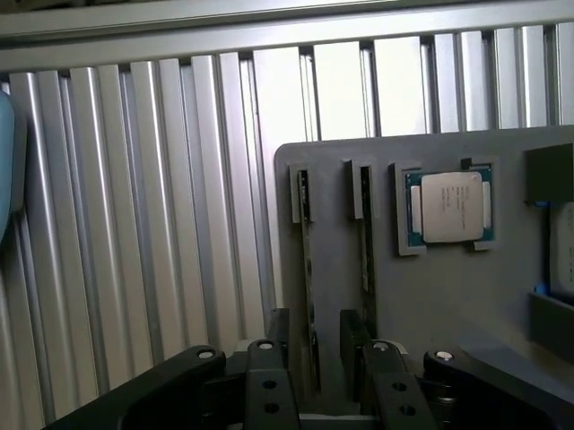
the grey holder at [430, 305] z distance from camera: 9.1 in
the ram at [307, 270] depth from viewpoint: 8.6 in
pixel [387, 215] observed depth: 9.0 in
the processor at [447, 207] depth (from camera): 8.4 in
